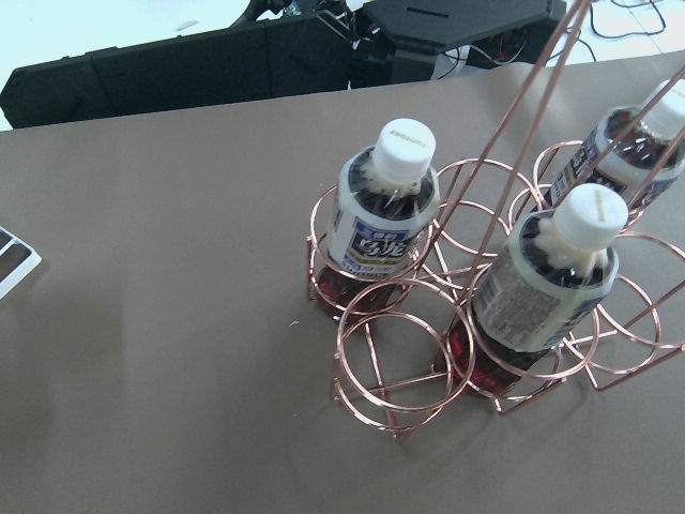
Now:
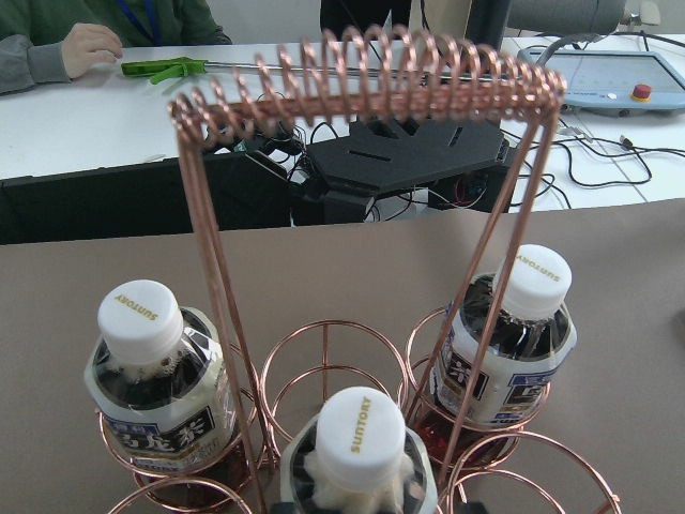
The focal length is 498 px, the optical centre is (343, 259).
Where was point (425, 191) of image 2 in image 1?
[467, 47]
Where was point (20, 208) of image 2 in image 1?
[107, 81]
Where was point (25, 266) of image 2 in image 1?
[129, 137]
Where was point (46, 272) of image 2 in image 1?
[152, 142]
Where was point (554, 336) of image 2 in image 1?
[681, 151]
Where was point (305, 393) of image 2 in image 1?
hidden
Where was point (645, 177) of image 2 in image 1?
[660, 27]
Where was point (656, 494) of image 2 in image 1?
out of view
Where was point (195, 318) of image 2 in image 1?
hidden
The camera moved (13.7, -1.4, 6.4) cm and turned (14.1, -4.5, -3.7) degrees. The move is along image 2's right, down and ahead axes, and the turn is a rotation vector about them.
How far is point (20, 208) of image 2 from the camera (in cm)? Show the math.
Same point in image 1: (107, 81)
Lens distortion: small
Corrected for the turn = (107, 81) rotated by (-14.1, 4.5, 3.7) degrees = (172, 202)
Parallax in x = 172 − 20 = 152 px
Pixels from centre = 172 − 343 = -171 px
Depth = (focal length × move right − pixels from centre × move ahead) / parallax = (498 × 13.7 − (-171) × 6.4) / 152 = (6822.6 − (-1094.4)) / 152 = 7917 / 152 = 52.1 cm
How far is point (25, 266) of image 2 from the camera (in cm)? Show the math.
Same point in image 1: (129, 137)
Lens distortion: small
Corrected for the turn = (129, 137) rotated by (-14.1, 4.5, 3.7) degrees = (184, 252)
Parallax in x = 184 − 25 = 159 px
Pixels from centre = 184 − 343 = -159 px
Depth = (focal length × move right − pixels from centre × move ahead) / parallax = (498 × 13.7 − (-159) × 6.4) / 159 = (6822.6 − (-1017.6)) / 159 = 7840.2 / 159 = 49.3 cm
